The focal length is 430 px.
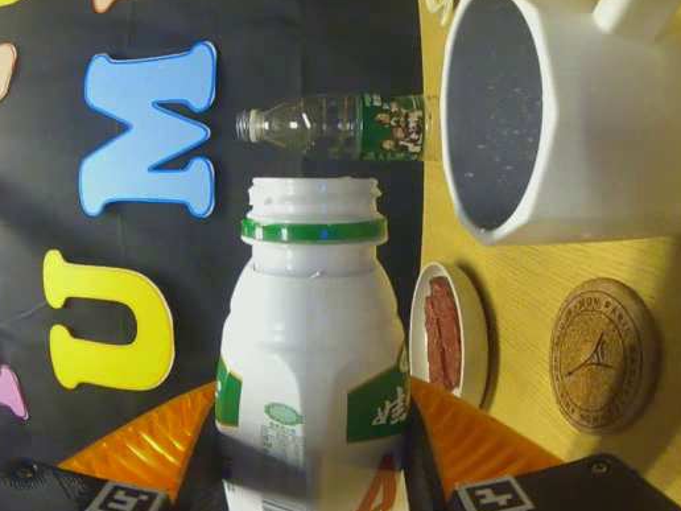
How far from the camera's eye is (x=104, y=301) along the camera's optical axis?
757mm

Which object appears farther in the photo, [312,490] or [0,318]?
[0,318]

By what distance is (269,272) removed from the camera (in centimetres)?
10.2

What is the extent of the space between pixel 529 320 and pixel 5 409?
1170mm

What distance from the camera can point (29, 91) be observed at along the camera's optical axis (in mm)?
696

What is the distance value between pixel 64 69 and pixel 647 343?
1.019 meters

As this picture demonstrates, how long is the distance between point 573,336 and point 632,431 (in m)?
0.086

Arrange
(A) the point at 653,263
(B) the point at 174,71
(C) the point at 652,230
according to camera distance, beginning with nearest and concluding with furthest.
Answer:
(C) the point at 652,230 < (A) the point at 653,263 < (B) the point at 174,71

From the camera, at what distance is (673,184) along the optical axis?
9.0cm

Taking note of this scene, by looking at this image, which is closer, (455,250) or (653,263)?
(653,263)

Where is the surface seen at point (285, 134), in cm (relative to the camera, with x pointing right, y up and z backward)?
(-4.9, 12.4, -37.1)

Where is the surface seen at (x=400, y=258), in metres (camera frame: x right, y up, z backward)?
(0.103, -0.006, -0.739)

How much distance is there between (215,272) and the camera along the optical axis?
29.48 inches

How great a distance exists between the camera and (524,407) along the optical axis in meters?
0.297

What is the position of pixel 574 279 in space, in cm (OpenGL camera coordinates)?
(14.6, -2.1, -24.4)

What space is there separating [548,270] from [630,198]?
0.202 metres

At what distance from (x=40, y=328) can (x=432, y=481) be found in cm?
95.8

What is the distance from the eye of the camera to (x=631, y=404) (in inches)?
6.85

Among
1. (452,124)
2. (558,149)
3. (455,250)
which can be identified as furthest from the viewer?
(455,250)

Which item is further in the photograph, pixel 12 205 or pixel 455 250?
pixel 12 205

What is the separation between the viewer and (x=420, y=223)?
0.726 meters

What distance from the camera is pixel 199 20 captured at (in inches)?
26.76

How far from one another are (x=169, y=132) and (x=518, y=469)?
30.90 inches
